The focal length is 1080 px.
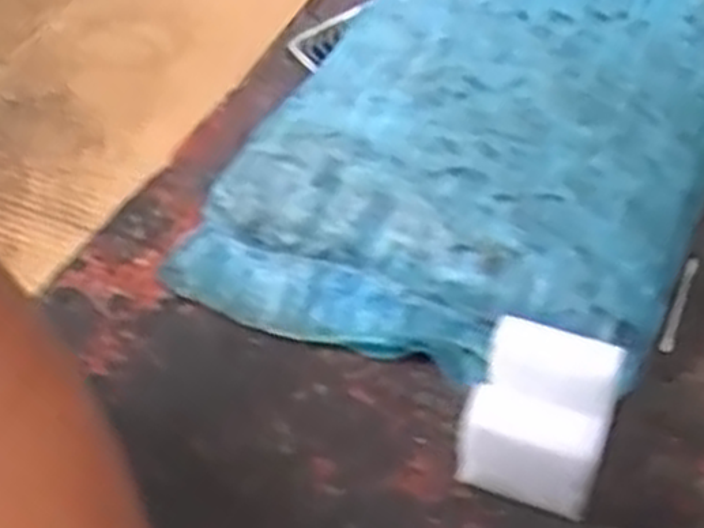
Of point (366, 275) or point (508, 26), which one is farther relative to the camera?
point (508, 26)

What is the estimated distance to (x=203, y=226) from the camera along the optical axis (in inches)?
26.58

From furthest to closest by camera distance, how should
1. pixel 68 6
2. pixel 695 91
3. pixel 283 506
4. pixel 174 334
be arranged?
pixel 68 6
pixel 695 91
pixel 174 334
pixel 283 506

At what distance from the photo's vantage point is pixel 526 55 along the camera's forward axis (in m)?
0.70

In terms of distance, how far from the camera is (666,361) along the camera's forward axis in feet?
2.06

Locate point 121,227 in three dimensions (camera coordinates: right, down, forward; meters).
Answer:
(-0.150, -0.023, 0.701)

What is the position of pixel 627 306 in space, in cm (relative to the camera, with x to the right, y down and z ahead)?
(14.9, 2.3, 59.7)

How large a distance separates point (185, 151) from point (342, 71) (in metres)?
0.12

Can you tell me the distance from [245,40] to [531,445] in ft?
1.65

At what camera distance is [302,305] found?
0.64 meters

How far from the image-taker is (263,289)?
2.138ft

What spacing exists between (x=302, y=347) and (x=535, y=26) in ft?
0.87

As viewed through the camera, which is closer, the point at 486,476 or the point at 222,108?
the point at 486,476

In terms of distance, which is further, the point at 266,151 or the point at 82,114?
the point at 82,114

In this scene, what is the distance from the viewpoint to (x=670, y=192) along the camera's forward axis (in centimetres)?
64.4

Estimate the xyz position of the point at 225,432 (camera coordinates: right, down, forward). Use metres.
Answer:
(-0.068, 0.091, 0.587)

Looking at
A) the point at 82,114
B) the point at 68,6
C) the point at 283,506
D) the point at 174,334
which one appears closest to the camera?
the point at 283,506

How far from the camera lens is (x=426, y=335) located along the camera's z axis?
62.6 centimetres

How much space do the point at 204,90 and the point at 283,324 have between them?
324mm

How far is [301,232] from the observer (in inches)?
25.48

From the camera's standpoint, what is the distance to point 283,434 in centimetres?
58.9

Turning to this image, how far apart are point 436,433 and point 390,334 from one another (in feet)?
0.21

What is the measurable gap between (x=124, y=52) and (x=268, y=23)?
12.8 cm
